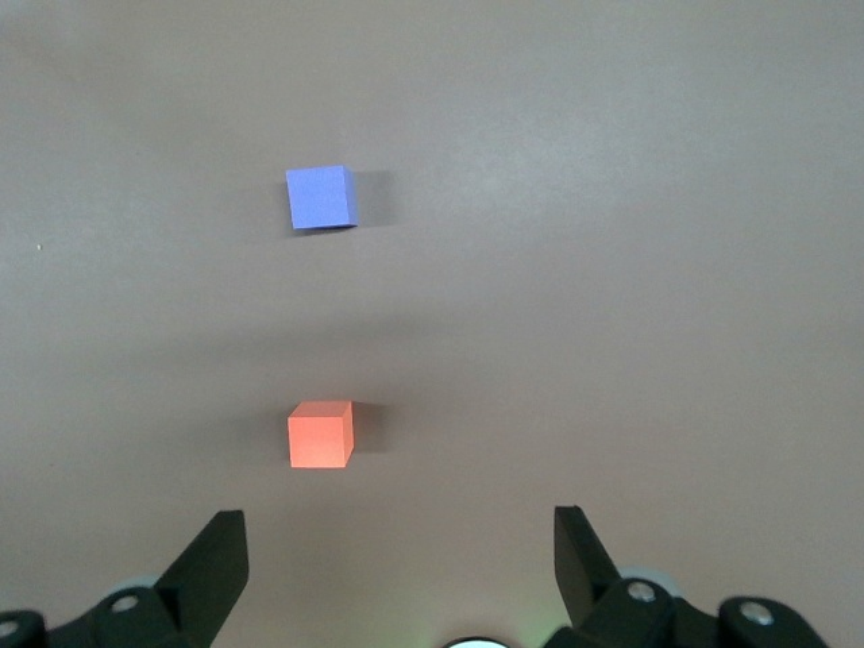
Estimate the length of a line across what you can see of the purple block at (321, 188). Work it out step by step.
Actual span ≈ 6.2 cm
Edges: (319, 166), (325, 228)
Span in pixels = √((325 − 319)² + (228 − 166)²) = 62 px
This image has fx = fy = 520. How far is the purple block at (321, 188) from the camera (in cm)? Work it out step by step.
Depth = focal length × actual span ÷ span in pixels = 520 × 6.2 ÷ 62 = 52.0 cm
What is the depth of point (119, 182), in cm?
59.4
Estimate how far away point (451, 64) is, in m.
0.561
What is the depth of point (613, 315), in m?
0.608
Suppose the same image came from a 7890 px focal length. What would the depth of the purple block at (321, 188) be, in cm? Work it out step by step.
Depth = focal length × actual span ÷ span in pixels = 7890 × 6.2 ÷ 62 = 789.0 cm
